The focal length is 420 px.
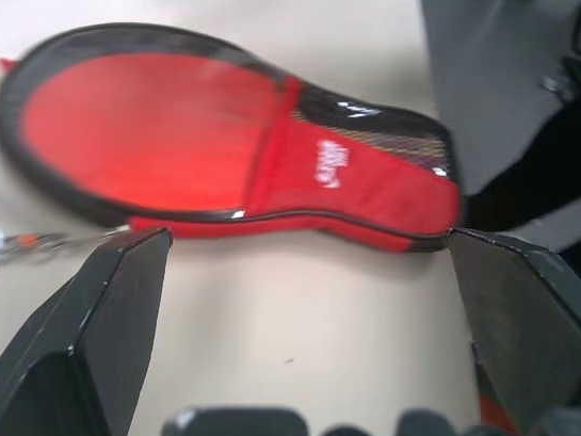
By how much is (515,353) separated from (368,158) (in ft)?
0.57

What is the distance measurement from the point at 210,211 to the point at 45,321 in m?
0.14

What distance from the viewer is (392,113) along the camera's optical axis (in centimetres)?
27.7

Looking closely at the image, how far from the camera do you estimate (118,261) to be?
72 millimetres

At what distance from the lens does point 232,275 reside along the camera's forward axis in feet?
0.69

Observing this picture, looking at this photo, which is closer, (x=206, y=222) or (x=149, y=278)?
(x=149, y=278)

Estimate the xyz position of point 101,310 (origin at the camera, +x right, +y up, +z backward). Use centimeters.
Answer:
(-2.9, -1.4, -6.4)

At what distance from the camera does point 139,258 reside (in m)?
0.08

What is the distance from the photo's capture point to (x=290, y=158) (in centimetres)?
23.6

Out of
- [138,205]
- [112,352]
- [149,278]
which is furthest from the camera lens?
[138,205]

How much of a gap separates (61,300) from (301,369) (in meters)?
0.14

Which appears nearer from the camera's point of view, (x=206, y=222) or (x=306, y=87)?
(x=206, y=222)

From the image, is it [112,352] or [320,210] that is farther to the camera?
[320,210]

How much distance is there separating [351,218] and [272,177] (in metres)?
0.05

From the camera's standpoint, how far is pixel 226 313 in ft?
0.64

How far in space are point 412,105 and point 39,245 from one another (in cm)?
26.5

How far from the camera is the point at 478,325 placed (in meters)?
0.09

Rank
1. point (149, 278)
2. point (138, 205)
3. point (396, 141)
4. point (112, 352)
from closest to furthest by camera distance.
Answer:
point (112, 352) → point (149, 278) → point (138, 205) → point (396, 141)

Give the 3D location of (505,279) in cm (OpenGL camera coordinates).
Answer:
(4.1, -1.2, -8.1)

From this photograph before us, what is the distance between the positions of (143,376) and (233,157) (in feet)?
0.54

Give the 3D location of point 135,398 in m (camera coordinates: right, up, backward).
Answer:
(-0.028, -0.033, -0.076)

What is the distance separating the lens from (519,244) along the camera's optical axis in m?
0.08

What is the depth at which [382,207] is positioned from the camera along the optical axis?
0.728 feet
